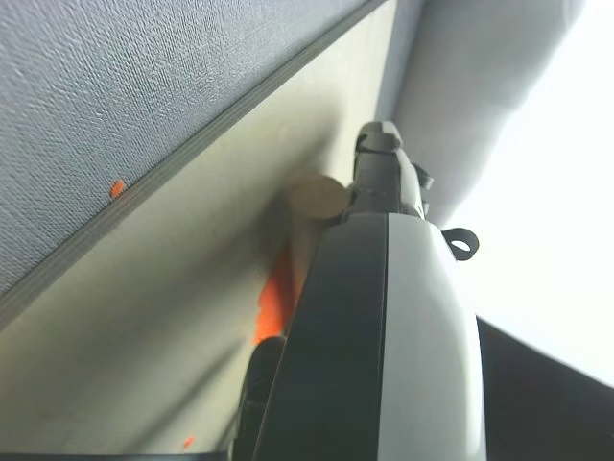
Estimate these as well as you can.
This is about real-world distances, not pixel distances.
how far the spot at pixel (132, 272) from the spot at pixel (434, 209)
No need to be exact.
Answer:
14 inches
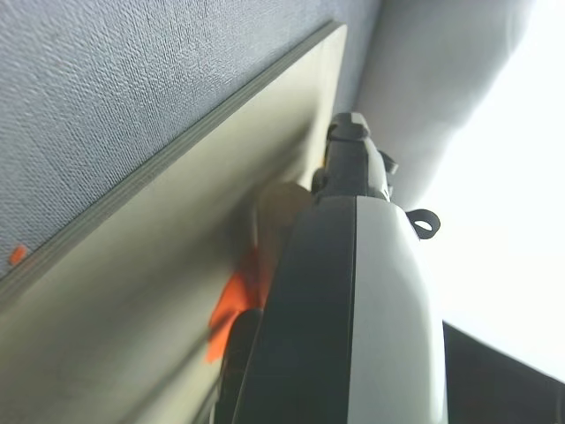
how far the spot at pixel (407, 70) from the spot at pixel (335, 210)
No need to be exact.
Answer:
9 inches
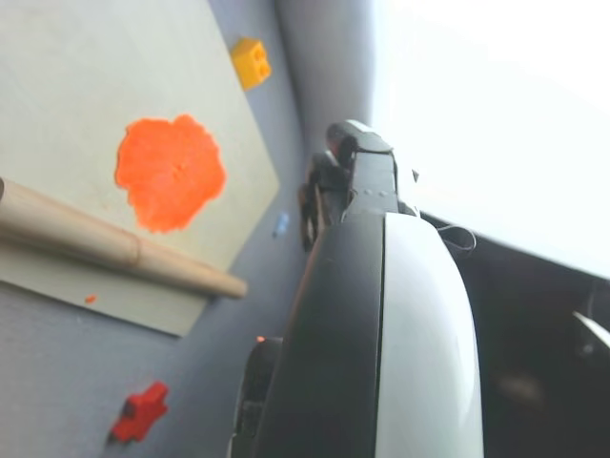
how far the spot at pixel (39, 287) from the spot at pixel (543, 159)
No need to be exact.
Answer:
19 inches
